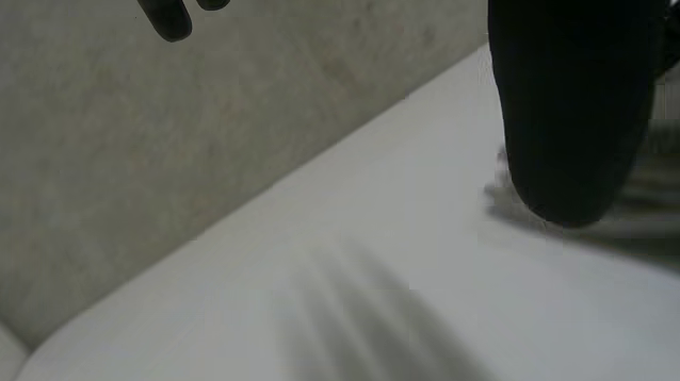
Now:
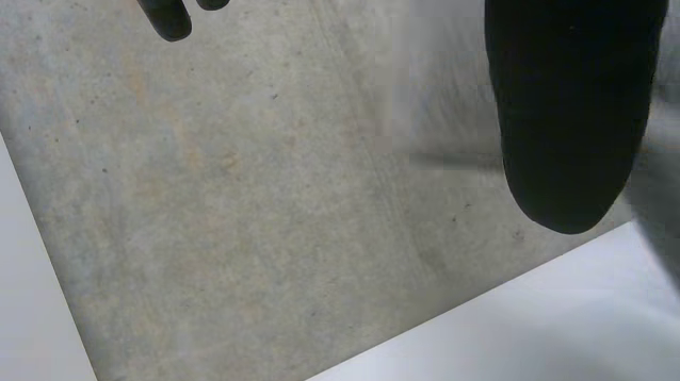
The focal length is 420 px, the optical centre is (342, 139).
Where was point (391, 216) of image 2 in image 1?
[283, 26]
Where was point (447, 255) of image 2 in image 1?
[354, 65]
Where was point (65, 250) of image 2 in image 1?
out of view
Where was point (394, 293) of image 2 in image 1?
[301, 114]
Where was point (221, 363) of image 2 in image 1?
[109, 223]
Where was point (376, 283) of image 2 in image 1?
[278, 106]
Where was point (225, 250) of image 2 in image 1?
[79, 91]
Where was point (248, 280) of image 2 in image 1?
[120, 123]
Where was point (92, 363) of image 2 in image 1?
out of view
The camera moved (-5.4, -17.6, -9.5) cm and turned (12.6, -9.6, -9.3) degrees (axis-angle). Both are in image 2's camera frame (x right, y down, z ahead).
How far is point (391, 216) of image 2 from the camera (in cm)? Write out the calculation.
In image 1: (283, 26)
Lens distortion: small
With the camera's turn undone = (283, 26) rotated by (-12.6, 9.6, 9.3) degrees = (365, 119)
Parallax in y = 119 − 216 = -97 px
Pixels from centre = 119 − 139 = -20 px
Depth = (focal length × move down − pixels from centre × move ahead) / parallax = (420 × (-17.6) − (-20) × (-9.5)) / (-97) = (-7392 − 190) / (-97) = -7582 / (-97) = 78.2 cm
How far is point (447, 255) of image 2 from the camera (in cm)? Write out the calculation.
In image 1: (354, 65)
Lens distortion: small
With the camera's turn undone = (354, 65) rotated by (-12.6, 9.6, 9.3) degrees = (429, 166)
Parallax in y = 166 − 255 = -89 px
Pixels from centre = 166 − 139 = 27 px
Depth = (focal length × move down − pixels from centre × move ahead) / parallax = (420 × (-17.6) − 27 × (-9.5)) / (-89) = (-7392 − (-256.5)) / (-89) = -7135.5 / (-89) = 80.2 cm
